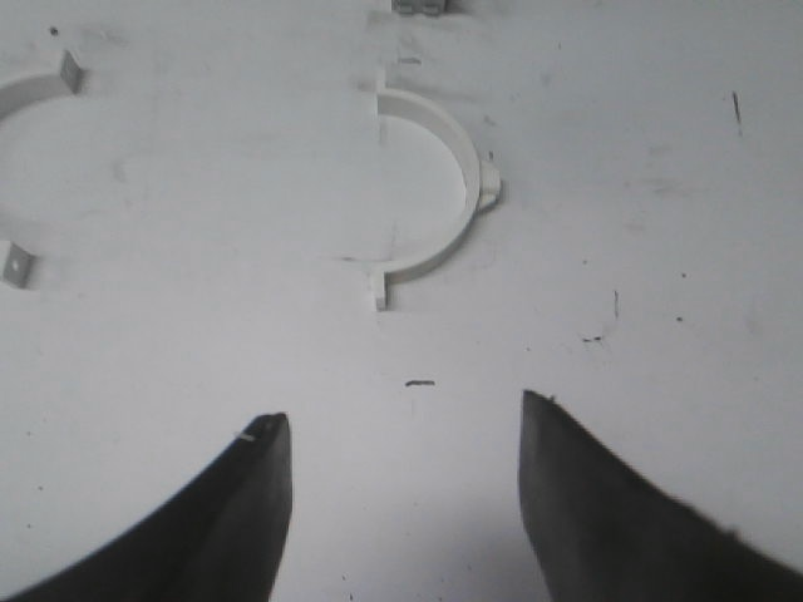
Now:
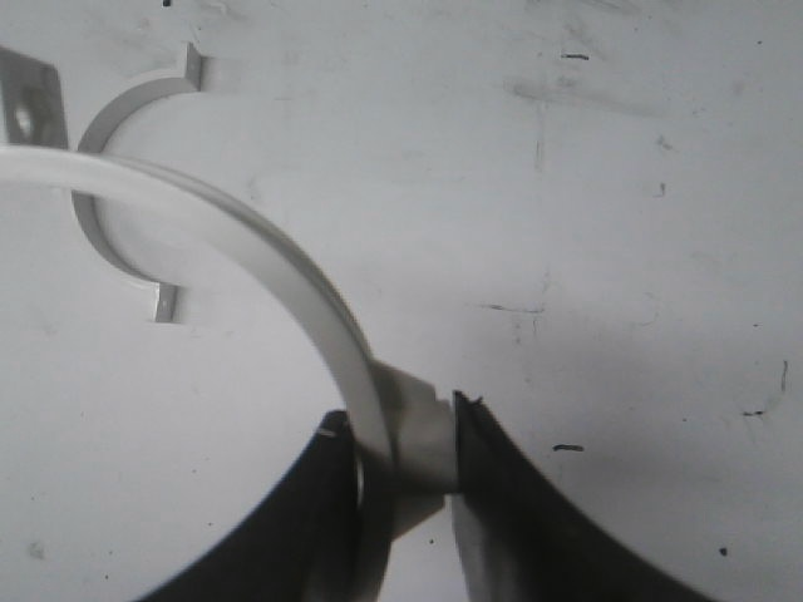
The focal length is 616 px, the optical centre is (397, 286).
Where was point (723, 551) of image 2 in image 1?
hidden
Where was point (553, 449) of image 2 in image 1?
[405, 385]
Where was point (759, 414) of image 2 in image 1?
[598, 339]
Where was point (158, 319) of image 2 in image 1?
[8, 277]
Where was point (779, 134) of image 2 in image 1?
[584, 111]
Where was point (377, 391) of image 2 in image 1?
moved
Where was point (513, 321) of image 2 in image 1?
[363, 271]
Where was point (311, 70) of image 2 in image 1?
[179, 76]
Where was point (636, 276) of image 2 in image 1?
[474, 226]
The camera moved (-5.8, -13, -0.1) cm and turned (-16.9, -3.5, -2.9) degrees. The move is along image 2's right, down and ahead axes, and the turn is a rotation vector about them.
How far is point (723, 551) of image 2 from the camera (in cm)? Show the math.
In image 1: hidden, so can't triangulate
Estimated depth: about 32.1 cm
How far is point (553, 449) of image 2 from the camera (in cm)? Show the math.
In image 1: (405, 385)
Lens distortion: small
Without the rotation = (405, 385) rotated by (16.9, 3.5, 2.9) degrees = (442, 203)
Disparity in y = 203 - 449 = -246 px
Pixels from centre = 203 - 286 = -83 px
Depth = (focal length * move down - pixels from centre * move ahead) / disparity = (616 * (-13) - (-83) * (-0.1)) / (-246) = (-8008 - 8.3) / (-246) = -8016.3 / (-246) = 32.6 cm
